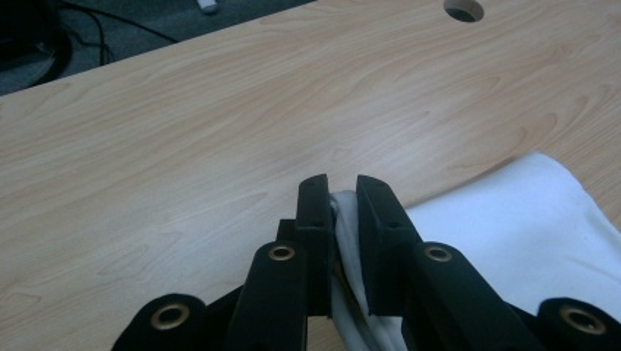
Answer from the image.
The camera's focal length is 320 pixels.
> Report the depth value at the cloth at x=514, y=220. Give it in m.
approx. 0.243 metres
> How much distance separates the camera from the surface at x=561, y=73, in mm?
approx. 342 millimetres
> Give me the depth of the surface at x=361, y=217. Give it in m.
approx. 0.093 metres
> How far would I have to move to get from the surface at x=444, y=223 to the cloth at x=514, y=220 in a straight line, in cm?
approx. 5.4 centimetres
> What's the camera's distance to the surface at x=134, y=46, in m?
approx. 1.268 metres
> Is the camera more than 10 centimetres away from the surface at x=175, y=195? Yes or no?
yes
